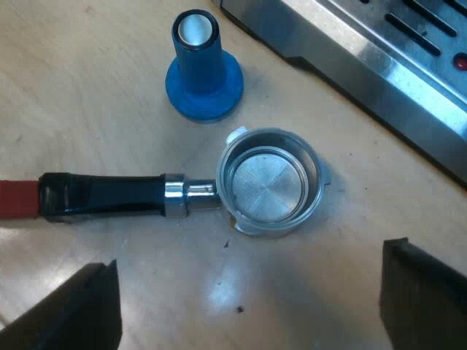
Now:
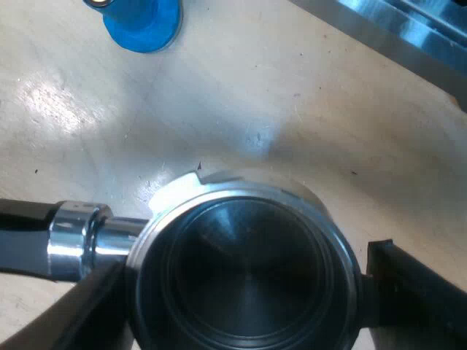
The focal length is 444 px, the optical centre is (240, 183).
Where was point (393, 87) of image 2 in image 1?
[438, 202]
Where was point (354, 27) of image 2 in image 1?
[415, 133]
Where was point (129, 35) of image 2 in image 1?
[189, 98]
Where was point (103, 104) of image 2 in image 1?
[137, 161]
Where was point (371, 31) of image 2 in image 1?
[436, 136]
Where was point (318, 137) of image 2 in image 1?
[359, 237]
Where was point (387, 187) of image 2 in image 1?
hidden
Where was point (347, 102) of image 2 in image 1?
[392, 207]
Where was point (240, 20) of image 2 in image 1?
[296, 112]
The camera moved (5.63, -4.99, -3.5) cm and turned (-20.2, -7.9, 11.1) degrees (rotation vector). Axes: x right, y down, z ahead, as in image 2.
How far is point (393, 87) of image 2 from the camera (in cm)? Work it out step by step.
Match in image 1: (438, 202)
Lens distortion: small
With the camera's turn undone = (438, 202) rotated by (20.2, 7.9, -11.1) degrees = (517, -16)
Disparity in x = 517 − 393 = 124 px
Pixels from centre = 517 − 240 = 277 px
Depth = (focal length × move right − pixels from centre × move ahead) / disparity = (444 × 5.63 − 277 × (-3.5)) / 124 = (2499.72 − (-969.5)) / 124 = 3469.22 / 124 = 28.0 cm
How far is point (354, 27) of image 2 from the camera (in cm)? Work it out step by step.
Match in image 1: (415, 133)
Lens distortion: small
With the camera's turn undone = (415, 133) rotated by (20.2, 7.9, -11.1) degrees = (487, -98)
Disparity in x = 487 − 354 = 133 px
Pixels from centre = 487 − 240 = 247 px
Depth = (focal length × move right − pixels from centre × move ahead) / disparity = (444 × 5.63 − 247 × (-3.5)) / 133 = (2499.72 − (-864.5)) / 133 = 3364.22 / 133 = 25.3 cm
